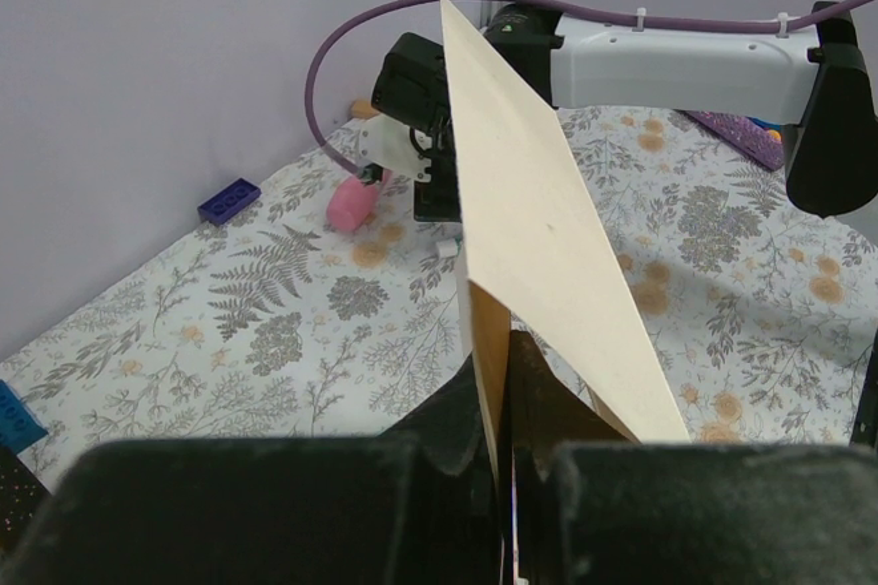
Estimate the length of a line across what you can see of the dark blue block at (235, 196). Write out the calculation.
Physical size ≈ 6.4 cm
Endpoints: (206, 219), (252, 184)
Apparent size = √((252 − 206)² + (219 − 184)²) = 58 px
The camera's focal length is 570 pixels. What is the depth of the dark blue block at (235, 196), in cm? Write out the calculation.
Distance = focal length × physical size ÷ apparent size = 570 × 6.4 ÷ 58 = 62.9 cm
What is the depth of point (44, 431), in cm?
47.8
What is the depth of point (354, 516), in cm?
3.1
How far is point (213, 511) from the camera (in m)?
0.031
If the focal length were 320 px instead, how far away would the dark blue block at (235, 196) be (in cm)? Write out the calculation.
Distance = focal length × physical size ÷ apparent size = 320 × 6.4 ÷ 58 = 35.3 cm
